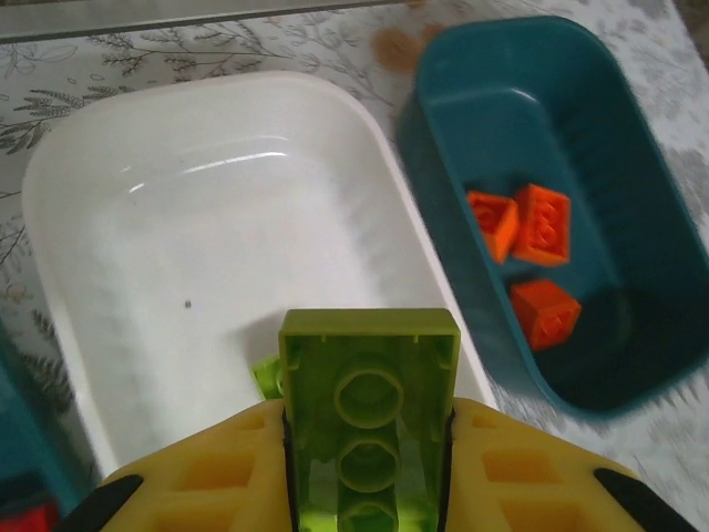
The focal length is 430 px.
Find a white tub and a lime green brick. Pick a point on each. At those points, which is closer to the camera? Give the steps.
White tub: at (167, 134), depth ~ 21.8 cm
Lime green brick: at (369, 376), depth ~ 8.1 cm
Compare the depths: 8.1 < 21.8
Answer: lime green brick
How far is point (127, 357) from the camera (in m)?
0.219
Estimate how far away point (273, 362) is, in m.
0.222
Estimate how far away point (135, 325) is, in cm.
22.4
